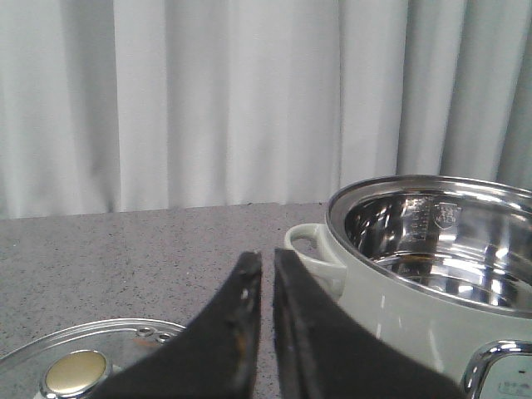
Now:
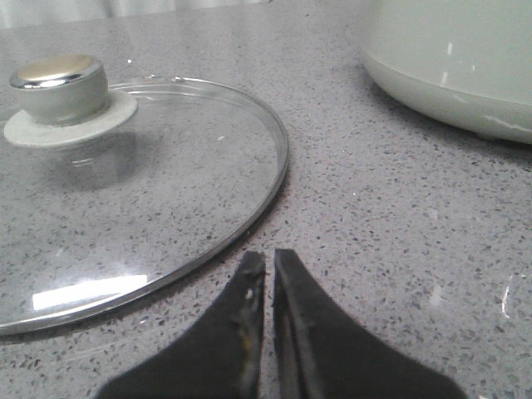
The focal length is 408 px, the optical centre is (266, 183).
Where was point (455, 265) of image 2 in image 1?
out of view
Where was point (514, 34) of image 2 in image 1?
hidden
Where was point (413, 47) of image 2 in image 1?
hidden
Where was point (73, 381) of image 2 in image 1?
out of view
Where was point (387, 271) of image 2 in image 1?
out of view
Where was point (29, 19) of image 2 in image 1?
[38, 211]
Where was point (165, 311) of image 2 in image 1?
out of view
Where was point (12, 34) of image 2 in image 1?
[20, 228]
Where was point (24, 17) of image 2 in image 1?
[34, 209]
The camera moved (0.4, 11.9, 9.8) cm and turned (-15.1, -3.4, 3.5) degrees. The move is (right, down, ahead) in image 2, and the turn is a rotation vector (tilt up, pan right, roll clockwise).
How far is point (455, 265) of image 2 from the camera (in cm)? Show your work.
Match in image 1: out of view, so can't triangulate
Depth ≈ 17.7 cm
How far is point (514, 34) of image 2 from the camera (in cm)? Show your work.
Match in image 1: hidden, so can't triangulate
Depth ≈ 19.5 cm
